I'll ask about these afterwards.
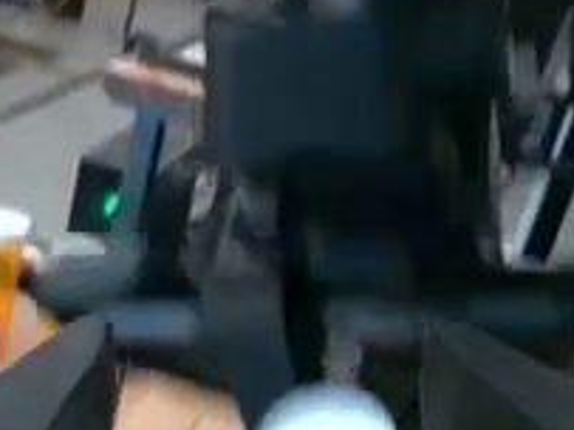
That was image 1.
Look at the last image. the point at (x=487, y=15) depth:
21.9 cm.
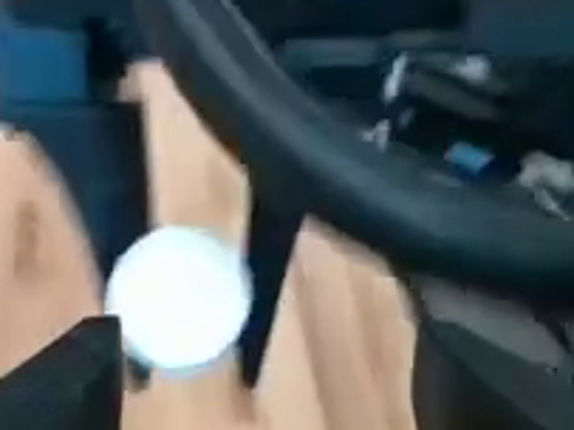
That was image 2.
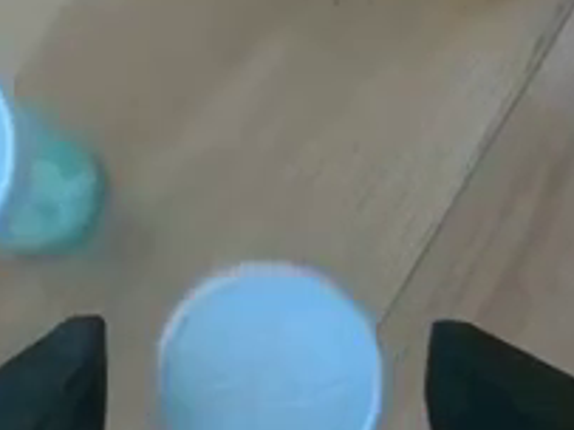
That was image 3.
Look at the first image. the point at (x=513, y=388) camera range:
8.8 cm.
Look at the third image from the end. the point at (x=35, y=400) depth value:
8.0 cm.
